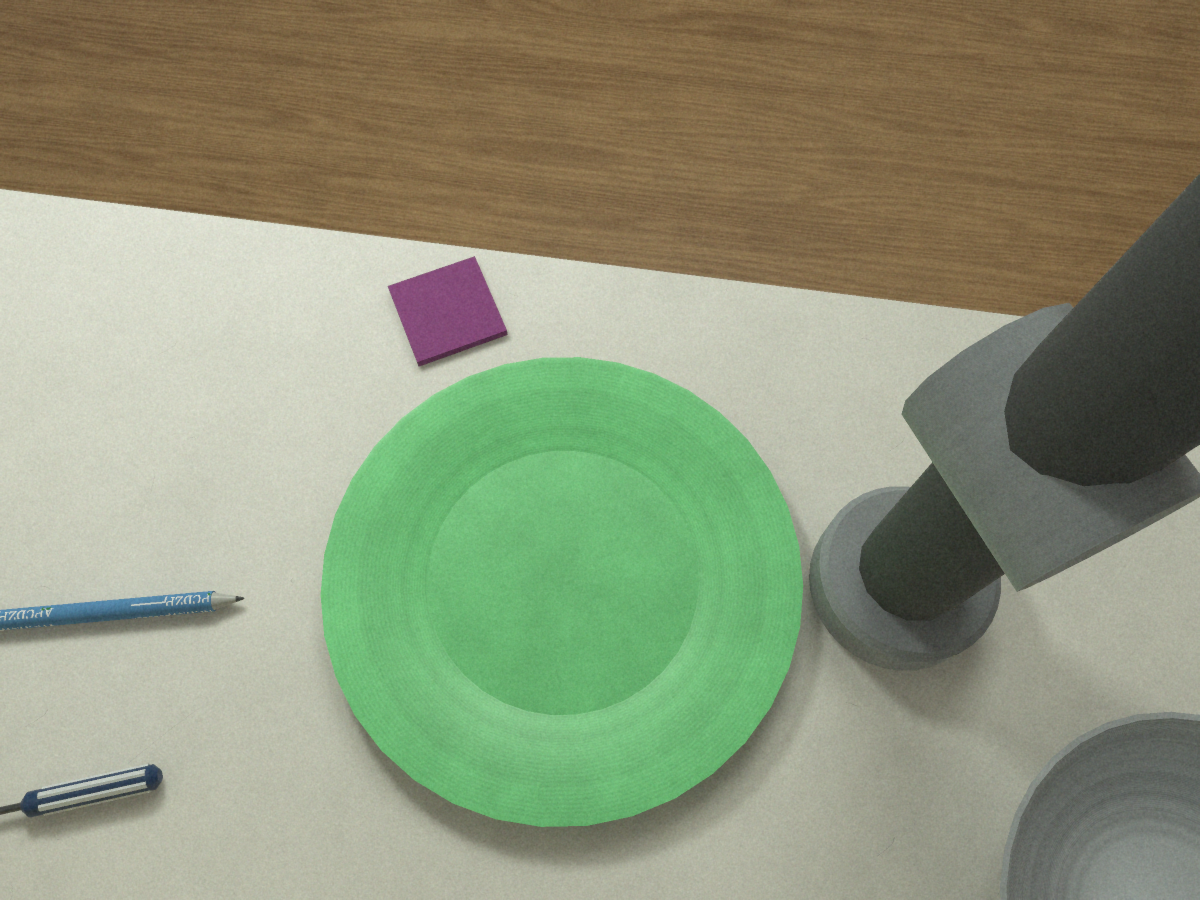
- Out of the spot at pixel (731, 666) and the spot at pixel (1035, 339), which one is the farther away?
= spot at pixel (731, 666)
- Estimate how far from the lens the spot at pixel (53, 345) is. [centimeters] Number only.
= 60.0
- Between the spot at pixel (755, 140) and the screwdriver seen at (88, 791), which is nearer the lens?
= screwdriver seen at (88, 791)
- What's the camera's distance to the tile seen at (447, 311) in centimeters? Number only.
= 60.5
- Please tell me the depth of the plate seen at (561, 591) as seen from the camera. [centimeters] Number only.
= 53.9
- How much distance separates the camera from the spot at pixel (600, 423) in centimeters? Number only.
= 57.2
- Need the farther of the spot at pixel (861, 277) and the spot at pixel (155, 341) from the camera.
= spot at pixel (861, 277)
